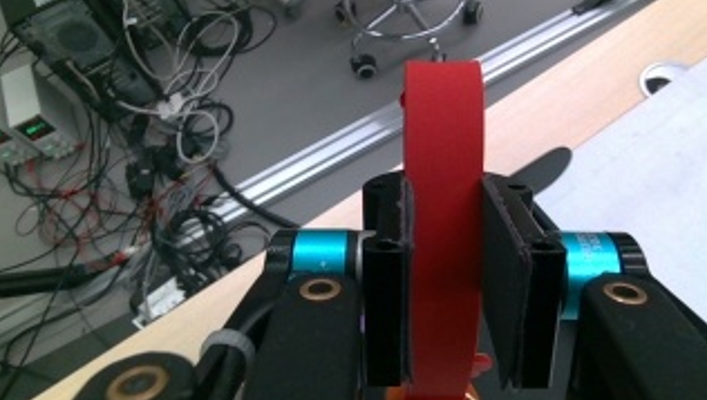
Of the two, the spot at pixel (551, 331) and the spot at pixel (283, 92), which is closest to the camera? That's the spot at pixel (551, 331).
Which is the far one, the spot at pixel (321, 222) or the spot at pixel (274, 56)? The spot at pixel (274, 56) is further away.
Compute the depth of the spot at pixel (135, 220) in camera coordinates. Round it. Estimated at 1.2m.
